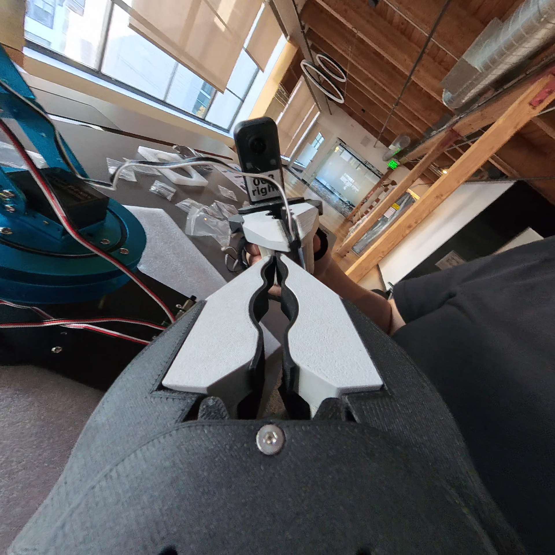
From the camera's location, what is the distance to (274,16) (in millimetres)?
4642

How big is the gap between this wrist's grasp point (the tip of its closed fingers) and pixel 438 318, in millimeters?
242

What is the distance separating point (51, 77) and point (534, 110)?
486.0 cm

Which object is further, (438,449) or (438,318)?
(438,318)

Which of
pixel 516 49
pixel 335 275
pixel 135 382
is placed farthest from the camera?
pixel 516 49

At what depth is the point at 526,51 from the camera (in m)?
1.86

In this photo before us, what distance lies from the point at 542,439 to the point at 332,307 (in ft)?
0.63

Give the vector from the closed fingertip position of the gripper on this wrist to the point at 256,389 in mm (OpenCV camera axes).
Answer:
(-23, 141, 110)

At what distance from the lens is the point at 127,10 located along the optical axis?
2889 mm

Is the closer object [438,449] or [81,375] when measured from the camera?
[438,449]

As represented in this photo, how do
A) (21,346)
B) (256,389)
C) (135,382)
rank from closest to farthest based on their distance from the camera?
1. (135,382)
2. (21,346)
3. (256,389)

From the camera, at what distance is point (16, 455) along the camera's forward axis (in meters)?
0.13

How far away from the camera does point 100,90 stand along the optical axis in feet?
9.96

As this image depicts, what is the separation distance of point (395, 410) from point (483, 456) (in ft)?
0.63

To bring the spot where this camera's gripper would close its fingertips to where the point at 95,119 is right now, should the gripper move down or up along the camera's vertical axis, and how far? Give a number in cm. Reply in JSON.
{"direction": "up", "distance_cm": 33.7}

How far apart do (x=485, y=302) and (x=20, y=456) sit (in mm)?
399

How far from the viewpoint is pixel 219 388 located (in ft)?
0.21

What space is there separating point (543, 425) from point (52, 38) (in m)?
4.61

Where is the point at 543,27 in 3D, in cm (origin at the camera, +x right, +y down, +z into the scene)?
(183.6, -172.8, 160.8)

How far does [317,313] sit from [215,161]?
1.698 feet

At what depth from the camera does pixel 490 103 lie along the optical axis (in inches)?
114.17

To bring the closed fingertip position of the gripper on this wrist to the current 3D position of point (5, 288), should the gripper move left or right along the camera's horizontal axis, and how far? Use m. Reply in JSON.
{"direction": "left", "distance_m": 0.164}

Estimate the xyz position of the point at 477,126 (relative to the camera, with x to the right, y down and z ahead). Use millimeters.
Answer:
(2905, -2192, 3379)

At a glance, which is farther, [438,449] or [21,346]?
[21,346]

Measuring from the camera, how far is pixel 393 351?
0.243ft

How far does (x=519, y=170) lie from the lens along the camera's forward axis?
4.01 m

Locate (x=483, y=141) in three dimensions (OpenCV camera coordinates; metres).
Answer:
(1.992, -1.312, 2.252)
